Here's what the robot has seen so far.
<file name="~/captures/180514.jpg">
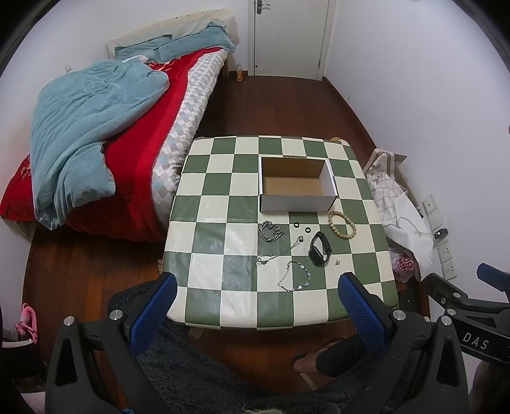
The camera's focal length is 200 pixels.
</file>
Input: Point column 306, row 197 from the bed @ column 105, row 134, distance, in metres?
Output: Approximately 0.699 metres.
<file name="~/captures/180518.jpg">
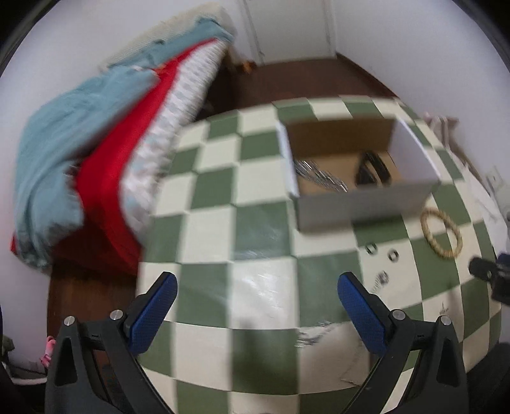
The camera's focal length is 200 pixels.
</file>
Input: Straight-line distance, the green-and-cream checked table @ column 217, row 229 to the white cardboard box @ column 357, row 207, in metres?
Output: Approximately 0.174 metres.
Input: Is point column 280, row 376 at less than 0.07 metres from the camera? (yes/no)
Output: No.
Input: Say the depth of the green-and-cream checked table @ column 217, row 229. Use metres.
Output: Approximately 0.256 metres.
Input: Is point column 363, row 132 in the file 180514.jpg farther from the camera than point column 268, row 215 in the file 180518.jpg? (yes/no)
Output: Yes.
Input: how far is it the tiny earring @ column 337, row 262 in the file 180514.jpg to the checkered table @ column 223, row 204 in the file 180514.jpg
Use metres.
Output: Approximately 0.313 metres.
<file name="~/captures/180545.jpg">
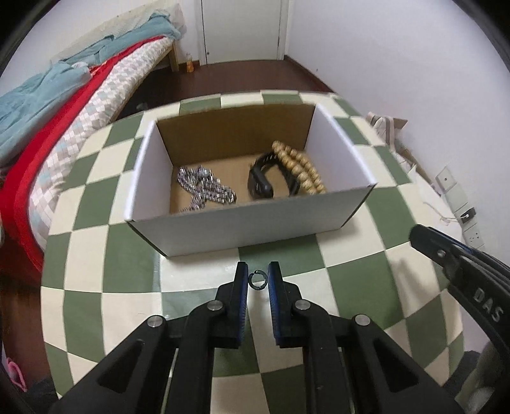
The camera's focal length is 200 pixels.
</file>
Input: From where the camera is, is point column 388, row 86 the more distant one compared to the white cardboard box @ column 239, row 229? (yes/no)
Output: Yes.
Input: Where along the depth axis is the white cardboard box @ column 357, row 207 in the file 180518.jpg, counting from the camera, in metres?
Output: Approximately 0.188 metres.
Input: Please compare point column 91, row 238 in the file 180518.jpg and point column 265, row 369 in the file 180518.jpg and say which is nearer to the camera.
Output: Point column 265, row 369 in the file 180518.jpg.
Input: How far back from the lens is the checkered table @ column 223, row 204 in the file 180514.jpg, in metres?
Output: Approximately 0.492 metres.
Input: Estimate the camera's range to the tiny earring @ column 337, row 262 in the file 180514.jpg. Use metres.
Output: Approximately 0.417 metres.
